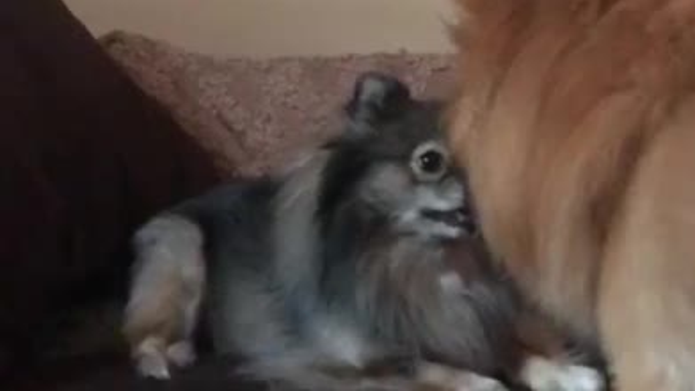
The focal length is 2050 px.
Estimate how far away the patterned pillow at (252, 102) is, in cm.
163.1
